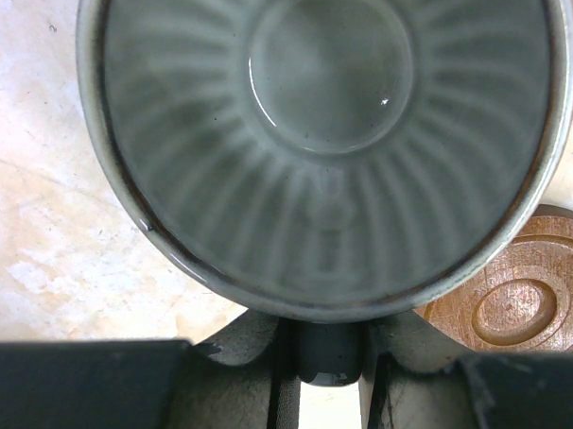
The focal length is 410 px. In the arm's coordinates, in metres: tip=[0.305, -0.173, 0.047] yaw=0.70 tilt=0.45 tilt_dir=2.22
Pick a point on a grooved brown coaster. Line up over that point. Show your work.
Grooved brown coaster: at (546, 300)
Going straight down, the gripper lands at: (331, 271)
Offset right in the image ≈ 0.103 m
Offset up in the image ≈ -0.036 m
Image right, in the arm's axes = (cos(yaw), sin(yaw)) = (cos(0.70), sin(0.70)) = (0.765, 0.644)
Image up, in the arm's axes = (-sin(yaw), cos(yaw)) = (-0.644, 0.765)
Move = offset right * image right + offset up * image up = 0.103 * (0.765, 0.644) + (-0.036) * (-0.644, 0.765) = (0.102, 0.039) m
Target = tip + move = (0.305, -0.173) + (0.102, 0.039) = (0.407, -0.134) m
Length of the move = sqrt(0.102^2 + 0.039^2) = 0.109 m
Lined up before the move (within 0.02 m)? 0.109 >= 0.02, so no
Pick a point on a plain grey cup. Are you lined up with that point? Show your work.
Plain grey cup: at (328, 128)
Going straight down, the gripper lands at: (331, 271)
Offset right in the image ≈ -0.001 m
Offset up in the image ≈ 0.053 m
Image right, in the arm's axes = (cos(yaw), sin(yaw)) = (cos(0.70), sin(0.70)) = (0.765, 0.644)
Image up, in the arm's axes = (-sin(yaw), cos(yaw)) = (-0.644, 0.765)
Move = offset right * image right + offset up * image up = -0.001 * (0.765, 0.644) + 0.053 * (-0.644, 0.765) = (-0.035, 0.040) m
Target = tip + move = (0.305, -0.173) + (-0.035, 0.040) = (0.270, -0.133) m
Length of the move = sqrt((-0.035)^2 + 0.040^2) = 0.053 m
Lined up (within 0.02 m)? 0.053 >= 0.02, so no
